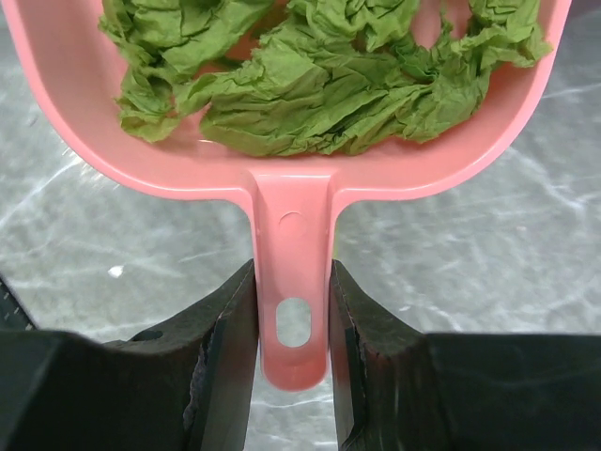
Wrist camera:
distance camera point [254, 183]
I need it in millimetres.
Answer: 116 millimetres.
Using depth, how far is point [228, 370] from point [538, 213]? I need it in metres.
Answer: 0.409 metres.
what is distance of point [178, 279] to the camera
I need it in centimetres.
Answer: 31.4 centimetres.
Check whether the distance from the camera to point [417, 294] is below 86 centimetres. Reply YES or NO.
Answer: YES.
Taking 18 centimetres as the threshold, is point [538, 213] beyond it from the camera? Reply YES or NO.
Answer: YES.
